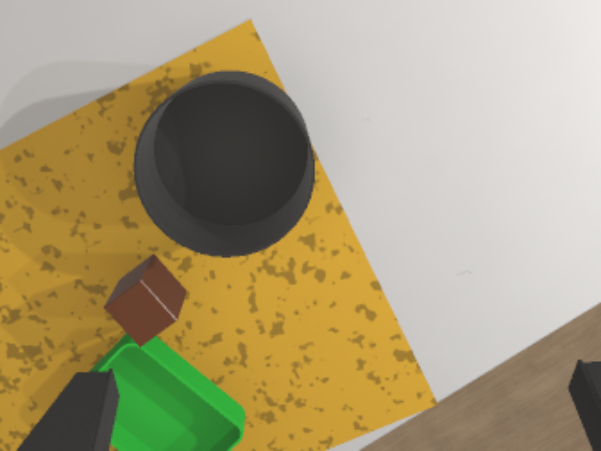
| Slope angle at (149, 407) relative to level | 0° |
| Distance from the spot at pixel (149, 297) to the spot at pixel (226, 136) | 10.0 centimeters |
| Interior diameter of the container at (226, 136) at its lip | 9.0 centimeters |
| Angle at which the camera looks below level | 72° |
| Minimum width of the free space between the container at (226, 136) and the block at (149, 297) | 3.4 centimeters |
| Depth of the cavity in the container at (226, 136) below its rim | 4.7 centimeters |
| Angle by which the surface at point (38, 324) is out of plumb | 90° |
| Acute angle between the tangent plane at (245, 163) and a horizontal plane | 0° |
